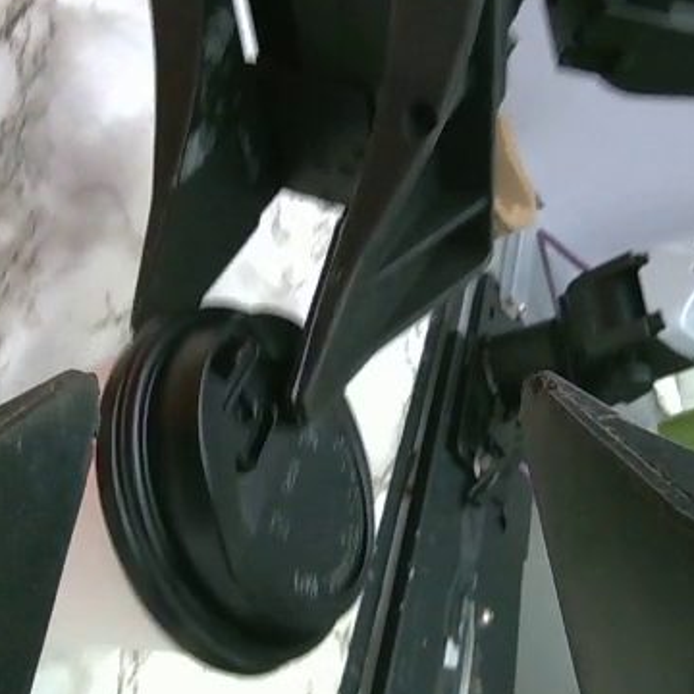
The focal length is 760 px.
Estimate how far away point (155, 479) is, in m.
0.156
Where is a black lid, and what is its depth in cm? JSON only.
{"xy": [238, 507], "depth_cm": 16.0}
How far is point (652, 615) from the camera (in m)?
0.088
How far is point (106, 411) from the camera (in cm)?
16.1
